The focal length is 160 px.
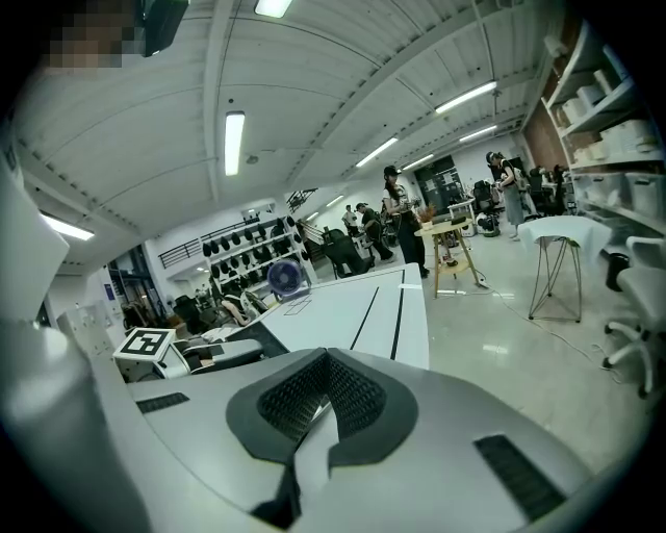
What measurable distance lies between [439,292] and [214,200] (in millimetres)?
4172

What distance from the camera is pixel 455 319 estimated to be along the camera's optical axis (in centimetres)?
115.4

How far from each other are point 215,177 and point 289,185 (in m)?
1.961

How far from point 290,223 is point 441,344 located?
10.879 feet

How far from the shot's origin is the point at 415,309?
0.285 m

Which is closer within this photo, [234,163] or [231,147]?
[231,147]

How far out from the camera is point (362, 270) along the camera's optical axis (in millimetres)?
2083

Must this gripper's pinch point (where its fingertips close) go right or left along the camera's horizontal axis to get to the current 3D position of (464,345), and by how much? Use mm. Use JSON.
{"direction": "right", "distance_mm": 983}

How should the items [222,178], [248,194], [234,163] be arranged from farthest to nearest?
[248,194], [222,178], [234,163]

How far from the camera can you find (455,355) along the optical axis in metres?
0.857

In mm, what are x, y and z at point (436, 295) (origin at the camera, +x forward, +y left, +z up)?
(1535, -1162, -282)

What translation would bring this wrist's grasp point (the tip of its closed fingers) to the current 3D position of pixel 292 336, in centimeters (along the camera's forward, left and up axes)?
(26.7, 8.8, -11.6)

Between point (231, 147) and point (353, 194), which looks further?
point (353, 194)

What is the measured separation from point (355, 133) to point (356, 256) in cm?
267.8

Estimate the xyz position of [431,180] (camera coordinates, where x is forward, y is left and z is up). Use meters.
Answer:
(4.507, -3.485, 3.085)

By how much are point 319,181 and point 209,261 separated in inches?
135.91

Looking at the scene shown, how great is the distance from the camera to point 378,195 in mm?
4313

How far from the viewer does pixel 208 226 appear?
497.9 cm

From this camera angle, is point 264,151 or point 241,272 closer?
point 264,151

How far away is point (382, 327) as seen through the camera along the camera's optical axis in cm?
28.0

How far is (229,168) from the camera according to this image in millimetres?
1784

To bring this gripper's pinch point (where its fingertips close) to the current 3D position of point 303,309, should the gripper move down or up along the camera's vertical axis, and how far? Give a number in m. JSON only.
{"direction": "down", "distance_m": 0.083}

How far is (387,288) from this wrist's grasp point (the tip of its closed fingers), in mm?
357

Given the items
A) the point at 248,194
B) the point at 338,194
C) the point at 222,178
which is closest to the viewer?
the point at 222,178

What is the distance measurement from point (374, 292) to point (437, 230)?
126.4cm

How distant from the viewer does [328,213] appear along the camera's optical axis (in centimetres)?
512.0

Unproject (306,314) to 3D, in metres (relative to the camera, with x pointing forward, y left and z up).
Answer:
(0.474, 0.075, -0.140)
